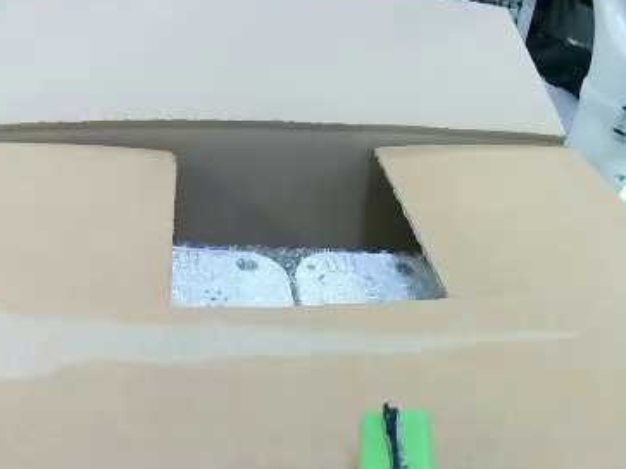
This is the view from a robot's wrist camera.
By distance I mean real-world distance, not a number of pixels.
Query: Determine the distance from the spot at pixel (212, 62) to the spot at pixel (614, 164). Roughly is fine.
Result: ~519mm
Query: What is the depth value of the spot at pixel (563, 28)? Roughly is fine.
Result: ~2264mm
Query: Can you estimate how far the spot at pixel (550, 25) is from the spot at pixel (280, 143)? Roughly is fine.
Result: ~2342mm
